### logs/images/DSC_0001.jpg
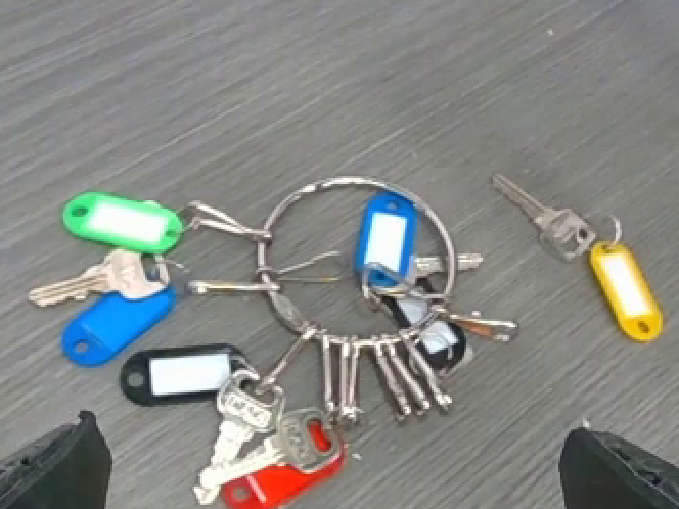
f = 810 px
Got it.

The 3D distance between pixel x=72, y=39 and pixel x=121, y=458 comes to 200 mm.
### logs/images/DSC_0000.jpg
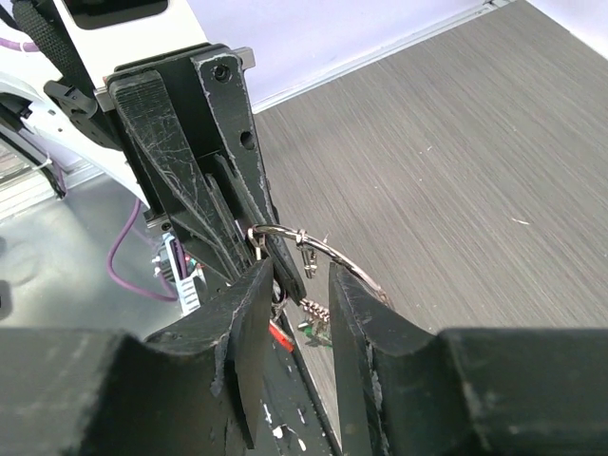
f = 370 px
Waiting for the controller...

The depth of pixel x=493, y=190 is 578 mm.
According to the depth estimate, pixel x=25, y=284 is 635 mm from the camera.
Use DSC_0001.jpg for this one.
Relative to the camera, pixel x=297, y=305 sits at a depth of 327 mm.
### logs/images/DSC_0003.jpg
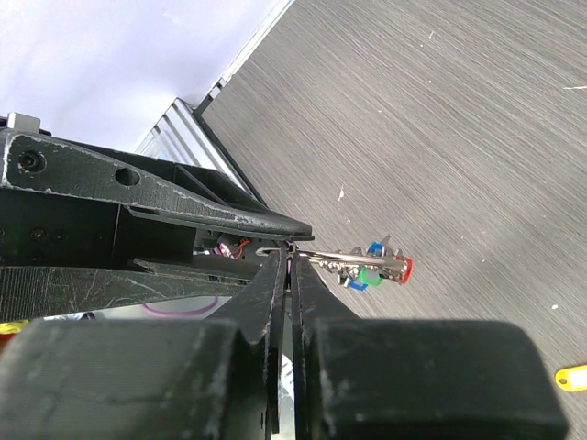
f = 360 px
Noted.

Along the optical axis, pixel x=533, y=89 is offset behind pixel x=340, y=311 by 324 mm.
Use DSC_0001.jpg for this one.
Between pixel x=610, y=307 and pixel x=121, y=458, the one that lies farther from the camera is pixel x=610, y=307.
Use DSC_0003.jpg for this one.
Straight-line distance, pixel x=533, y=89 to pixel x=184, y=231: 428 mm.
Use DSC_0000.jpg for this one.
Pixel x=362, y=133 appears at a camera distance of 672 mm.
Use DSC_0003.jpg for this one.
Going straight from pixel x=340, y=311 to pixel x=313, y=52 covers 562 mm.
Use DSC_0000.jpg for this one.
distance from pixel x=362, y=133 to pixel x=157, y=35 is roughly 532 mm
